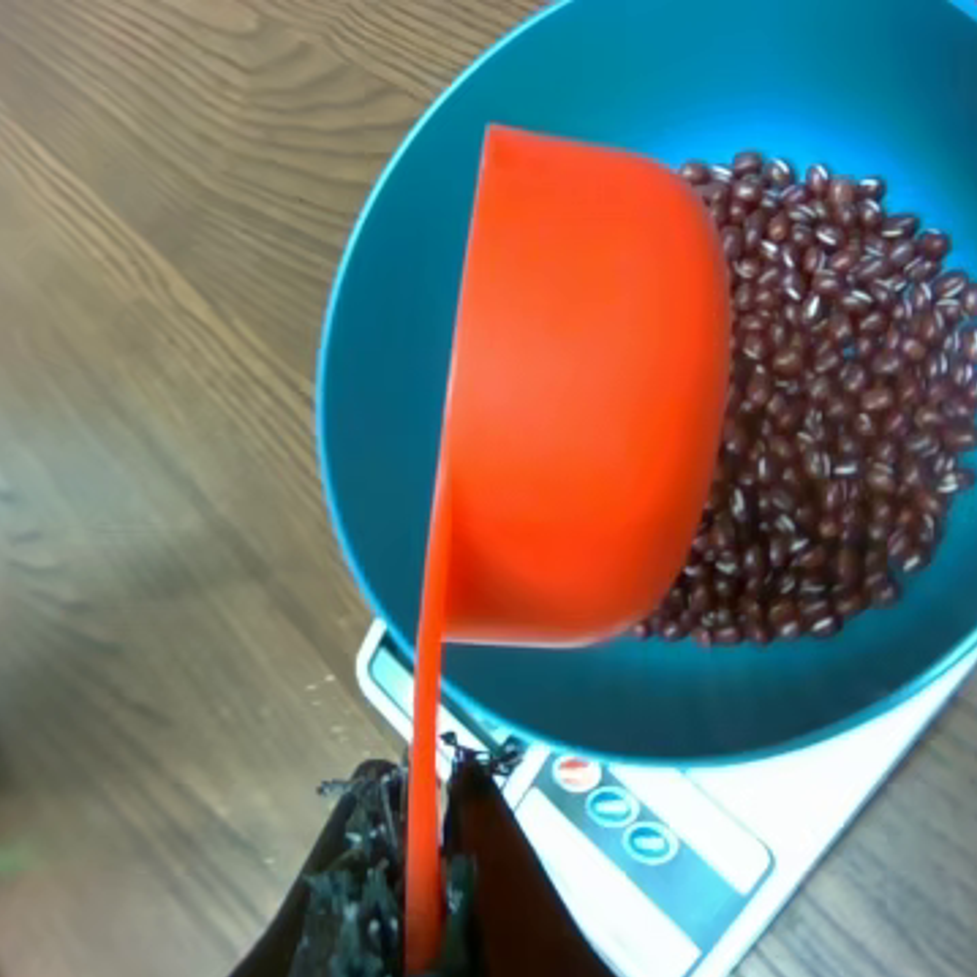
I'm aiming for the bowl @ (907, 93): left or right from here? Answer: Right, no doubt.
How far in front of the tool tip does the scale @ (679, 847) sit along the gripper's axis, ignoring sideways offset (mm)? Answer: 108 mm more.
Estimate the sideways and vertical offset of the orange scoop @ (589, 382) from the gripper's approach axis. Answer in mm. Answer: Shift 17 mm to the right and 39 mm up.
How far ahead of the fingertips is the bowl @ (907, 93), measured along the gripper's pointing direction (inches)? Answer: Roughly 4.8 in ahead of the tips.
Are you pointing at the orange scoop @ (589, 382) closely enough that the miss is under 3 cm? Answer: No
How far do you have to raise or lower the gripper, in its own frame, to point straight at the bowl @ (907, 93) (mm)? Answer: The gripper's vertical error to the bowl @ (907, 93), expressed in its own frame, is 70 mm up.
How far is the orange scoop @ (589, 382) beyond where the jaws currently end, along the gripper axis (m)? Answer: The orange scoop @ (589, 382) is 0.027 m ahead.
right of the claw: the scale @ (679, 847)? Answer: Yes
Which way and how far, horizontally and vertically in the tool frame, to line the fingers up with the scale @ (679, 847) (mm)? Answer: To center the scale @ (679, 847) on the tool axis, the gripper moves 64 mm to the right and 120 mm down.
